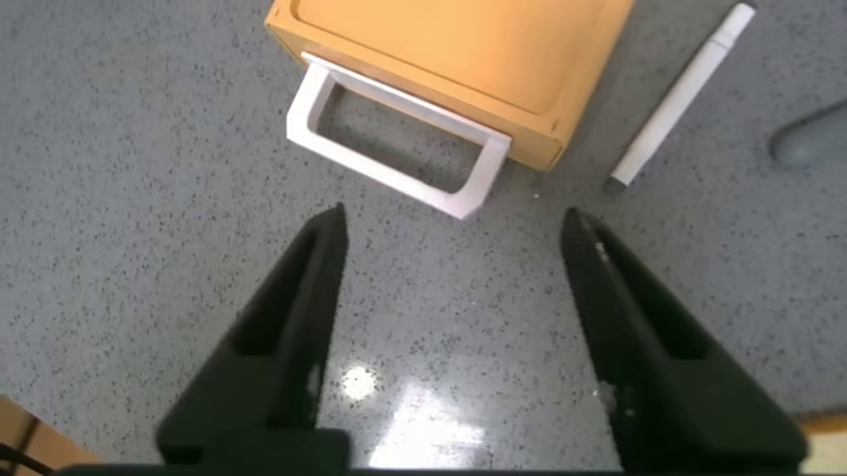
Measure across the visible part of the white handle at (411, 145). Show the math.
Real size ≈ 14.6 cm
Edge pixels: (296, 94), (492, 181)
Apparent size = √((492 - 296)² + (181 - 94)²) = 214 px
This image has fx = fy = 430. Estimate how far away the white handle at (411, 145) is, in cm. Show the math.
Depth = focal length · real size / apparent size = 430 · 14.6 / 214 = 29.3 cm
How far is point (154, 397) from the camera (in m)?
0.34
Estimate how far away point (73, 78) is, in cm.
37.3
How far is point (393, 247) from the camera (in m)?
0.32
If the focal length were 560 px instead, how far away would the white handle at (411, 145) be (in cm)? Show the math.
Depth = focal length · real size / apparent size = 560 · 14.6 / 214 = 38.2 cm
